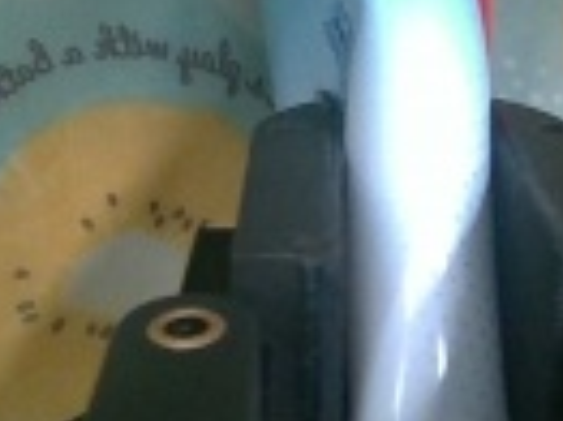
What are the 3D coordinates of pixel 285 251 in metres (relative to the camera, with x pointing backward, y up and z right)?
(-0.073, -0.003, 0.000)

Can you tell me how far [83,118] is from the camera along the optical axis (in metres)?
0.128

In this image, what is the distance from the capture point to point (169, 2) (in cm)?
13.5

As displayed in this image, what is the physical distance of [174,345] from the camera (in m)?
0.067

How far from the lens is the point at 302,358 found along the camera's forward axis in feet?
0.245

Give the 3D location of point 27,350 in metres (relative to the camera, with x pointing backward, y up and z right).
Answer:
(-0.119, -0.017, -0.031)

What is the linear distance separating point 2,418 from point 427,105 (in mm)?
67

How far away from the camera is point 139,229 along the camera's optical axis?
0.125m

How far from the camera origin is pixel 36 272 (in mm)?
122

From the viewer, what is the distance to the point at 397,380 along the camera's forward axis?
3.10 inches

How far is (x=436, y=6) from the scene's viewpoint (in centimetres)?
8.8

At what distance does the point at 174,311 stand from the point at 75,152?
0.062 m

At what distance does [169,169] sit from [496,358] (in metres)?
0.060

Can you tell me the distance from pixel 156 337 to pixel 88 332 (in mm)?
56

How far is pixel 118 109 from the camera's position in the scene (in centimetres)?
12.9

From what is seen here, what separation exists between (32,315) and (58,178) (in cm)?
1.8

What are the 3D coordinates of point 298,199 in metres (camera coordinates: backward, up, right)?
(-0.080, 0.001, 0.002)
